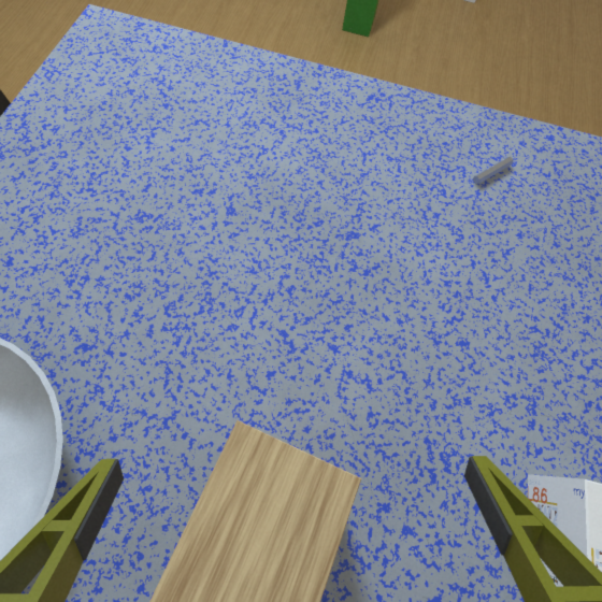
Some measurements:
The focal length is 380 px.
Q1. In terms of depth, which comes first from the camera: the surface at (445, 538) or the block near (261, 526)?
A: the surface at (445, 538)
B: the block near (261, 526)
A1. B: the block near (261, 526)

Q2. Depth estimate for the surface at (208, 97), please.
A: 23.8 cm
B: 48.9 cm
C: 34.1 cm
A2. C: 34.1 cm

Q3. Estimate how far from the lens the surface at (126, 542) is.
A: 37.9 cm
B: 21.3 cm
A3. B: 21.3 cm

Q4. Is the surface at (294, 209) at less than 50 cm from the camera?
A: Yes
B: No
A4. A: Yes

